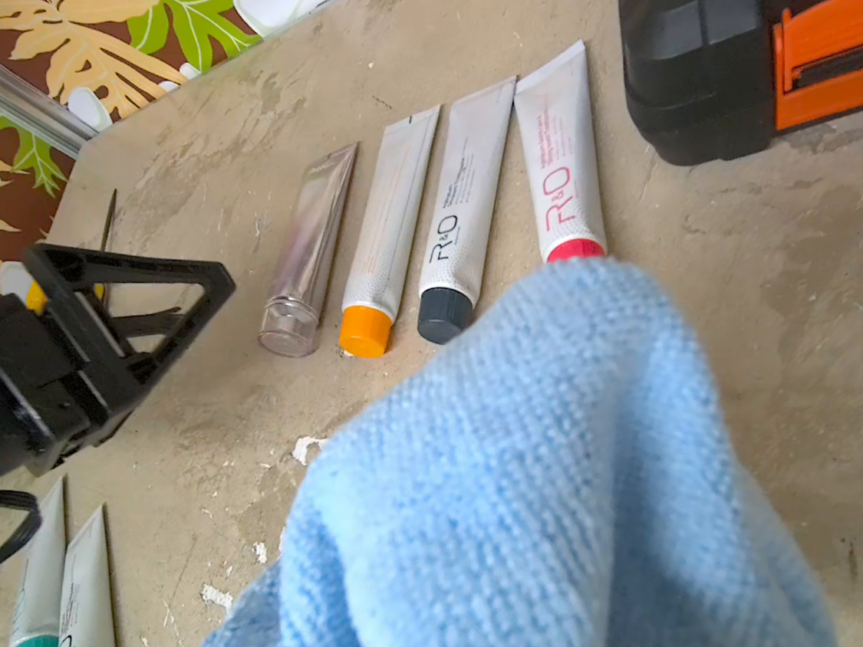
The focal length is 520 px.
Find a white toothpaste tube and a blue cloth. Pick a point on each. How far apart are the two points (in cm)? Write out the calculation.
White toothpaste tube: pixel (552, 94), depth ≈ 29.6 cm
Blue cloth: pixel (542, 583), depth ≈ 6.4 cm
Gap across the image ≈ 18.2 cm
Depth gap = 29.6 - 6.4 = 23.2 cm
Distance = √(gap across the image² + depth gap²) = √(18.2² + 23.2²) = 29.5 cm
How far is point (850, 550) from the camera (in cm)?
18.4
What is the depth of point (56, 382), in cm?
19.9
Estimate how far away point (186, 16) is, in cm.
55.9
